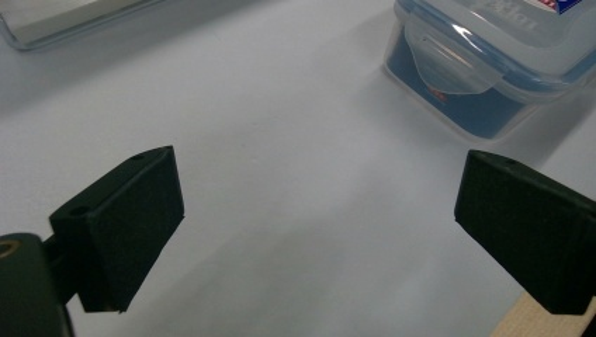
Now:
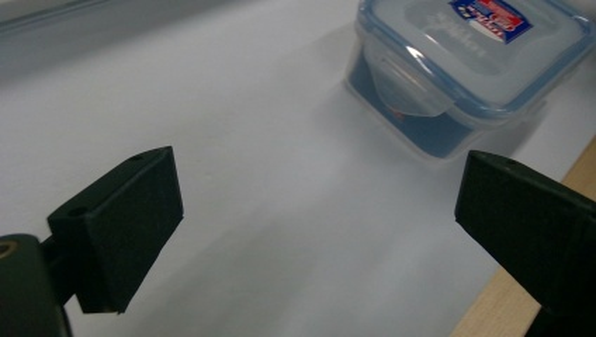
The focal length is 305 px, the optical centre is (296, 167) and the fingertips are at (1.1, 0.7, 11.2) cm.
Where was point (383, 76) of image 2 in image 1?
[424, 56]
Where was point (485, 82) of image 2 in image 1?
[538, 53]
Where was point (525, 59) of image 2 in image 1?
[583, 28]
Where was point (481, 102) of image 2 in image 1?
[534, 74]
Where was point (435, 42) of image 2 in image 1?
[481, 18]
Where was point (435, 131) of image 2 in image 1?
[481, 109]
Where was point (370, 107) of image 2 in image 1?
[410, 90]
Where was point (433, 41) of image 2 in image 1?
[480, 17]
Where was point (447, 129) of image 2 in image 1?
[495, 107]
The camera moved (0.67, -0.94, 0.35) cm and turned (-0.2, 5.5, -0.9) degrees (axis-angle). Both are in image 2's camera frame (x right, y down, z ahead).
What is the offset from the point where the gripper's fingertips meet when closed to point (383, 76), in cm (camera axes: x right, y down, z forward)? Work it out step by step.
Match in image 1: (424, 56)
Lens distortion: small
Without the rotation = (424, 56) rotated by (0.2, -5.5, 0.9) degrees = (393, 60)
Parallax in y = 60 - 76 = -16 px
Pixels from centre = 60 - 167 = -107 px
Depth = (focal length * move down - pixels from centre * move ahead) / parallax = (305 * (-0.94) - (-107) * 0.35) / (-16) = (-286.7 - (-37.45)) / (-16) = -249.25 / (-16) = 15.6 cm
Right of the camera = (x - centre x) * depth / focal length = (383 - 296) * 15.6 / 305 = 4.4 cm
Down from the camera = (y - centre y) * depth / focal length = (76 - 167) * 15.6 / 305 = -4.7 cm
Offset = (right, down, depth) - fingertips = (4.4, -4.7, 15.6) - (1.1, 0.7, 11.2) = (3.3, -5.4, 4.4) cm
Is that point where the fingertips would close? no
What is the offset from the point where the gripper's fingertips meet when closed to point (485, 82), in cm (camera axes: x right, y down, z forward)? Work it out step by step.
Match in image 1: (538, 53)
Lens distortion: small
Without the rotation = (538, 53) rotated by (0.2, -5.5, 0.9) degrees = (495, 63)
Parallax in y = 63 - 82 = -19 px
Pixels from centre = 63 - 167 = -104 px
Depth = (focal length * move down - pixels from centre * move ahead) / parallax = (305 * (-0.94) - (-104) * 0.35) / (-19) = (-286.7 - (-36.4)) / (-19) = -250.3 / (-19) = 13.2 cm
Right of the camera: about 8.3 cm
Down from the camera: about -3.8 cm
Offset = (right, down, depth) - fingertips = (8.3, -3.8, 13.2) - (1.1, 0.7, 11.2) = (7.2, -4.5, 2.0) cm
Is that point where the fingertips would close? no
